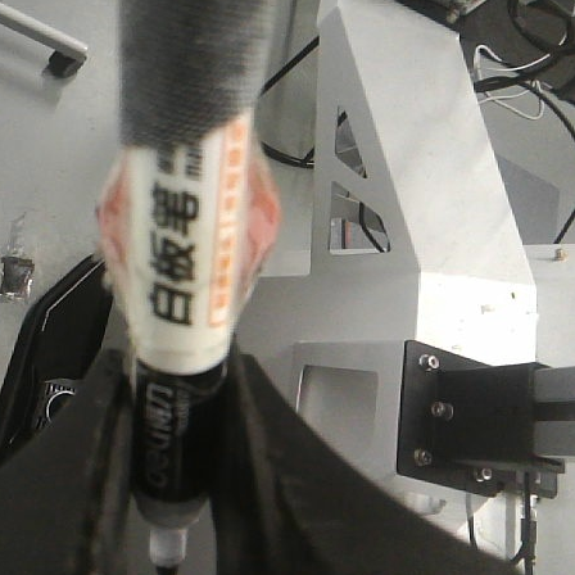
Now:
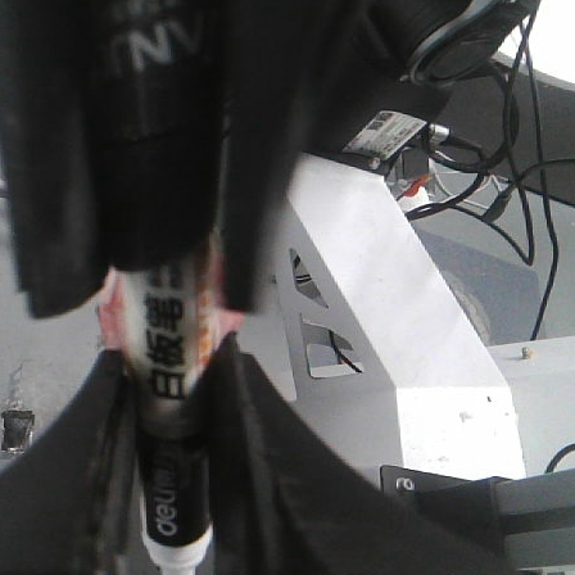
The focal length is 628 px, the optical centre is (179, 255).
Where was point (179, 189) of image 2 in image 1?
moved
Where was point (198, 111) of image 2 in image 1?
moved
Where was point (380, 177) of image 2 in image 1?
[456, 35]
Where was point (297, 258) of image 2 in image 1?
[343, 115]
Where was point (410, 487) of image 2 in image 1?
[434, 364]
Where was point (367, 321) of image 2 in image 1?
[407, 197]
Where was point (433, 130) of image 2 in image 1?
out of view
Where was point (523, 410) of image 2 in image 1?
[545, 310]
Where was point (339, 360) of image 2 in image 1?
[364, 237]
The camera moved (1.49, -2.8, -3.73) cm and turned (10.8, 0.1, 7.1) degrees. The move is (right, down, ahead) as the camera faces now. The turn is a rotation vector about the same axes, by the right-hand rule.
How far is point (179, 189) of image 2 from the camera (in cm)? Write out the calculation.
Match in image 1: it moved, so can't triangulate
Estimated depth ~ 9.4 cm
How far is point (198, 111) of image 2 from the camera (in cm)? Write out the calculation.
Match in image 1: it moved, so can't triangulate
Estimated depth ~ 8.8 cm
